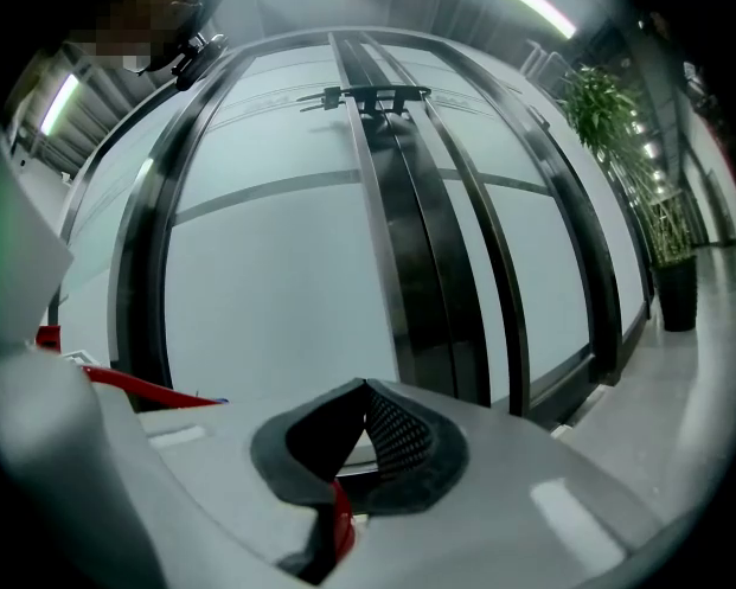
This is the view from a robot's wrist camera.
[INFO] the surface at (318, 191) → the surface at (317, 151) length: 156 mm
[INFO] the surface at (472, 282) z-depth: 384 mm
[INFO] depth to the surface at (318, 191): 391 mm
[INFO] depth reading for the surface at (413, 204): 400 mm
